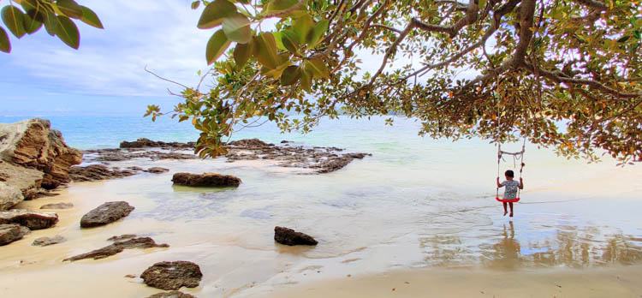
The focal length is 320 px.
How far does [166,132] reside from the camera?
2014 inches

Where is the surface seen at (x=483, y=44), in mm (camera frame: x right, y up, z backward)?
(1889, 1221, -3770)

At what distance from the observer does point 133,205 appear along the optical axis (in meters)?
8.62

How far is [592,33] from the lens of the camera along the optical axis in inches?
132

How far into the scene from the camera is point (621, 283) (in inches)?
151

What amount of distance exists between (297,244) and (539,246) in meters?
4.13

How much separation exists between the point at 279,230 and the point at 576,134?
5.49m

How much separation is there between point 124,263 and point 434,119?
5640 millimetres

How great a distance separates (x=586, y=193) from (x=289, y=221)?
31.3ft

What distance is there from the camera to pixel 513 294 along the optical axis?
11.7 ft

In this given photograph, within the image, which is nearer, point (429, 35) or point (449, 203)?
point (429, 35)

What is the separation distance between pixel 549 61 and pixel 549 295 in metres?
2.87

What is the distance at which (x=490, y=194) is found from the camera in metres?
10.8

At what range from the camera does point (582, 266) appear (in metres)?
4.44

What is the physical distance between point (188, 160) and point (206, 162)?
1.11 meters

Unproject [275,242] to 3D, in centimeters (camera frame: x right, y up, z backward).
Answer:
(-85, -174, -600)

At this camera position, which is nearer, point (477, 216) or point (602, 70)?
point (602, 70)

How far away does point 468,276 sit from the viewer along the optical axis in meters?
4.15

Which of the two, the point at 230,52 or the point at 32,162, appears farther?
the point at 32,162

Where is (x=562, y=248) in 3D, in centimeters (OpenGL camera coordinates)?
(394, -162, -527)

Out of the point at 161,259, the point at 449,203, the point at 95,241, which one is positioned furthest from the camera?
the point at 449,203

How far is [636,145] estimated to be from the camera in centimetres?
517

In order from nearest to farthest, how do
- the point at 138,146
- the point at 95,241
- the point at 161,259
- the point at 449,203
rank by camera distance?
the point at 161,259, the point at 95,241, the point at 449,203, the point at 138,146
